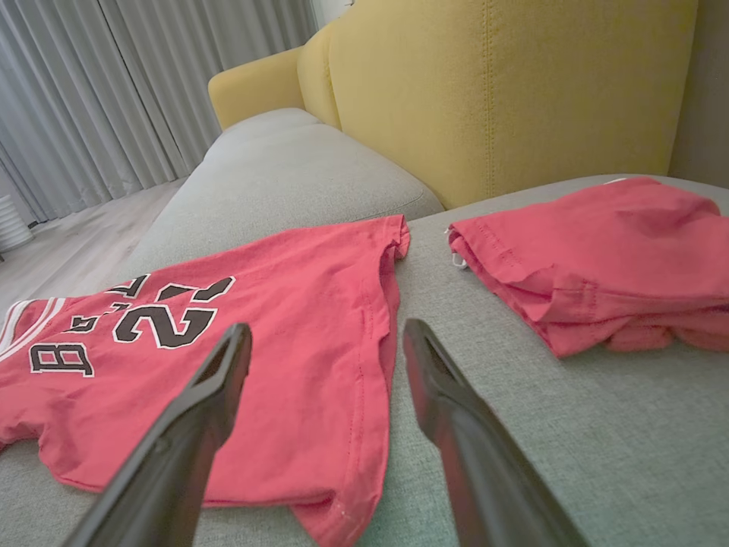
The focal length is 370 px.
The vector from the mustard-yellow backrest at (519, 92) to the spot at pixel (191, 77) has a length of 131.6 inches.
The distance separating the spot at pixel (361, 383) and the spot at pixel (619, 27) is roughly 20.9 inches.
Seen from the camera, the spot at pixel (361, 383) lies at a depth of 7.8 inches.
